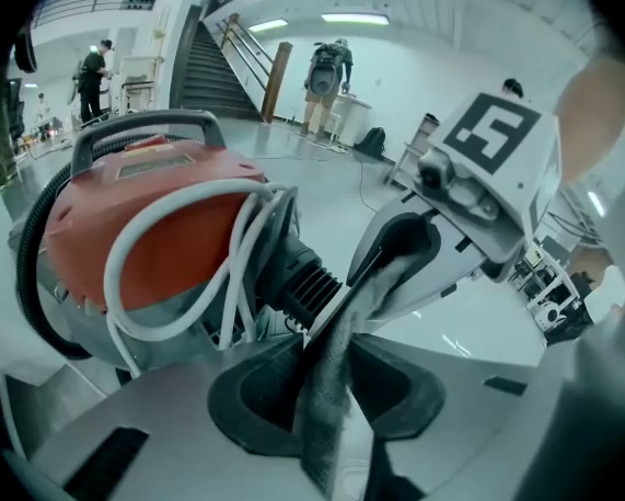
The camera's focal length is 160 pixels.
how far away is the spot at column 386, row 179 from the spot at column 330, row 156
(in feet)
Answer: 5.8 feet.
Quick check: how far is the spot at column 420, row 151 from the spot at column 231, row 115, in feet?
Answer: 9.0 feet.
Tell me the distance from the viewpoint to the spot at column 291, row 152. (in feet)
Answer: 2.7 feet.
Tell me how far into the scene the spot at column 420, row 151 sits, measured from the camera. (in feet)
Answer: 6.5 feet.
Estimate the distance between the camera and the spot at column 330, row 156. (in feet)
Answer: 3.6 feet.
